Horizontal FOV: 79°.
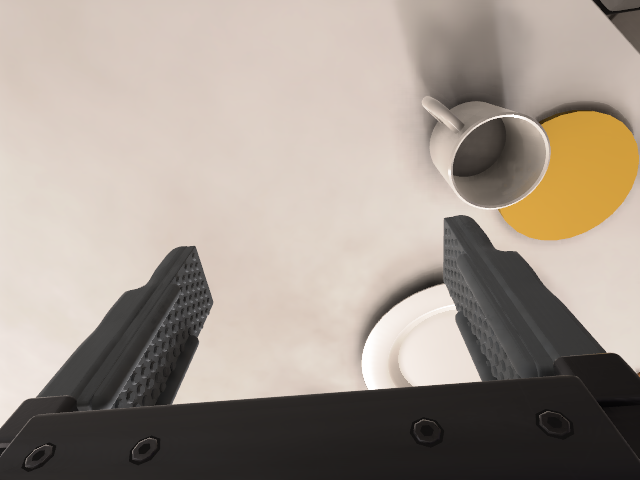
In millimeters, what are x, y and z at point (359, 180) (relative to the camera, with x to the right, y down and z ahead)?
(47, -70, 456)

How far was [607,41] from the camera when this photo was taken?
38.4 centimetres

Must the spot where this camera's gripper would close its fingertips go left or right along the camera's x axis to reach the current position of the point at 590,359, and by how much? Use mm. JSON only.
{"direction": "right", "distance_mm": 51}

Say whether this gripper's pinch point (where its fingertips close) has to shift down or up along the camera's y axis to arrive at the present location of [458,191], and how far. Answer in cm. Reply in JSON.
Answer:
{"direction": "up", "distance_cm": 5.5}

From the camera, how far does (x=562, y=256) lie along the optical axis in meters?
0.493

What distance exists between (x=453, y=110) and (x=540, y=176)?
0.111 meters

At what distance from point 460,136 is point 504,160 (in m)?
0.109

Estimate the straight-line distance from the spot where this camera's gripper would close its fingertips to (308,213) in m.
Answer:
0.326

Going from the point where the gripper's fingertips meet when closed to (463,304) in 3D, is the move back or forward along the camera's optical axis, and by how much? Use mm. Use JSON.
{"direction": "back", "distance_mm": 25}

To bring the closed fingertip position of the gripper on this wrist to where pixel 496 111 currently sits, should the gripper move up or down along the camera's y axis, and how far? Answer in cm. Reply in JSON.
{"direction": "up", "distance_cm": 12.2}

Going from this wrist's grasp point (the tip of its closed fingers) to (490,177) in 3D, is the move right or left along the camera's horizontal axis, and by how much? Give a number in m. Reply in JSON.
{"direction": "right", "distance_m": 0.185}

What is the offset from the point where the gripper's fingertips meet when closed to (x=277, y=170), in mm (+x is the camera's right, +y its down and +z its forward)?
(-50, -90, 300)

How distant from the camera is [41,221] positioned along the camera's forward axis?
492 millimetres

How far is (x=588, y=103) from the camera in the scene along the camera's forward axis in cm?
41.0

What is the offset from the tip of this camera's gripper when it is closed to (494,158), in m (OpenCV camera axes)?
(0.195, -0.100, 0.280)

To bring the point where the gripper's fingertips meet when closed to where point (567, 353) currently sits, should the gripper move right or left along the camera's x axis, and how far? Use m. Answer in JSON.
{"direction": "right", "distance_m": 0.049}

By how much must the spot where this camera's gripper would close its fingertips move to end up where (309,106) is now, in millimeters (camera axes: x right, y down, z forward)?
(-12, -154, 267)

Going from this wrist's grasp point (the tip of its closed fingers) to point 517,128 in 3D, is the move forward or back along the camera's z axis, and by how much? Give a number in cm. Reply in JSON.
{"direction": "forward", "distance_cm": 23.3}

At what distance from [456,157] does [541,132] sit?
0.105 meters

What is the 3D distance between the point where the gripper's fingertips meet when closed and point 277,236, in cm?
34.4
